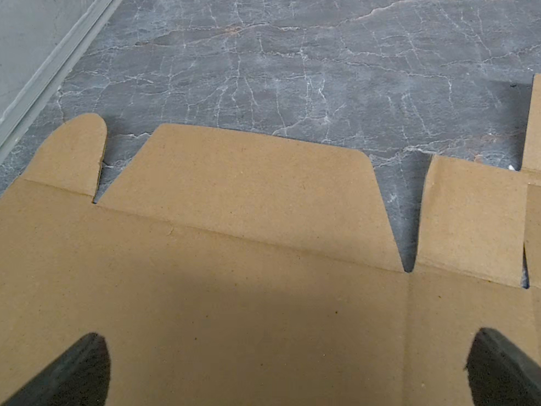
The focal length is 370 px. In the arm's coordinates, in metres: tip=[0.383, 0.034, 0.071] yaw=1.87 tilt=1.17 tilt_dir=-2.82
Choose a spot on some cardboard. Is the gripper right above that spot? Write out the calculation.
Cardboard: pixel (287, 354)
Spot straight below the gripper: (294, 400)
Gap right in the image ≈ -0.003 m
Gap up in the image ≈ 0.015 m
Image right, in the arm's axes = (cos(yaw), sin(yaw)) = (cos(1.87), sin(1.87)) = (-0.295, 0.956)
Image up, in the arm's axes = (-sin(yaw), cos(yaw)) = (-0.956, -0.295)
Move = gap right × image right + gap up × image up = -0.003 × (-0.295, 0.956) + 0.015 × (-0.956, -0.295) = (-0.013, -0.007) m
New position = tip + move = (0.383, 0.034) + (-0.013, -0.007) = (0.370, 0.027) m
Length of the move = √((-0.013)² + (-0.007)²) = 0.015 m
Lined up (within 0.02 m)? 0.015 < 0.02, so yes
